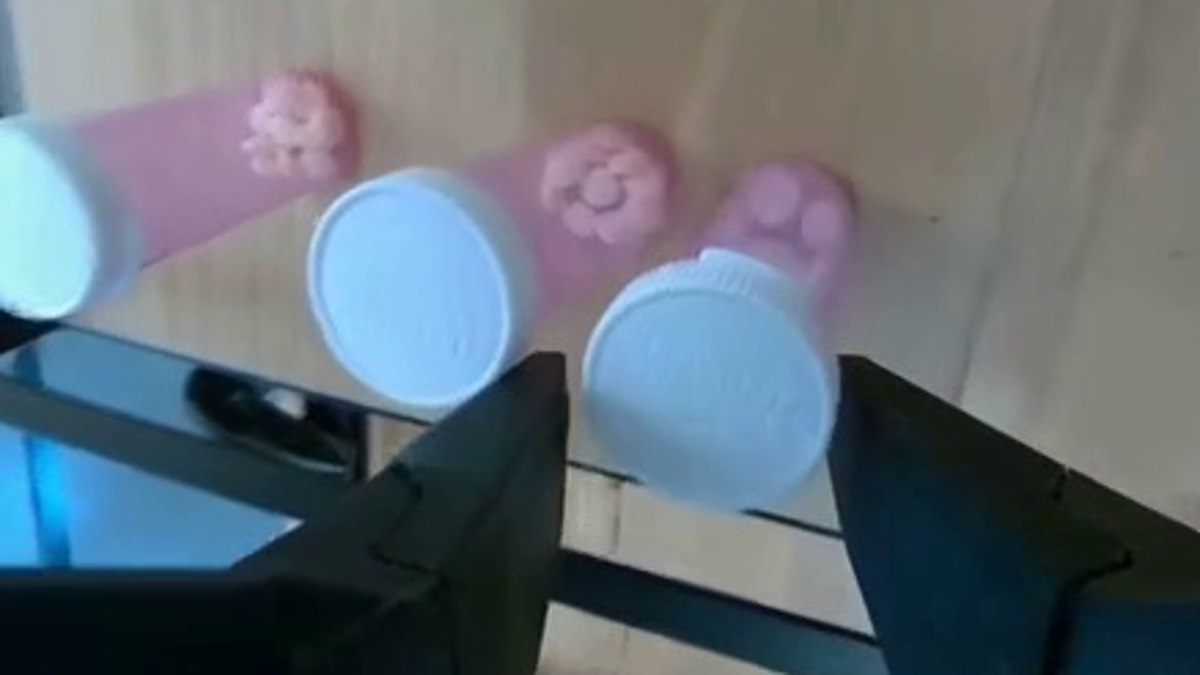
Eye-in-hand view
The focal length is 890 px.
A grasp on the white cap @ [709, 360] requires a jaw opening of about 1.0 in.
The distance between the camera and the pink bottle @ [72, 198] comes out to 4.3 in.
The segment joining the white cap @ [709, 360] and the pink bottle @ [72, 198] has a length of 3.2 in.
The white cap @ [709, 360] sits 3.5 in from the camera.
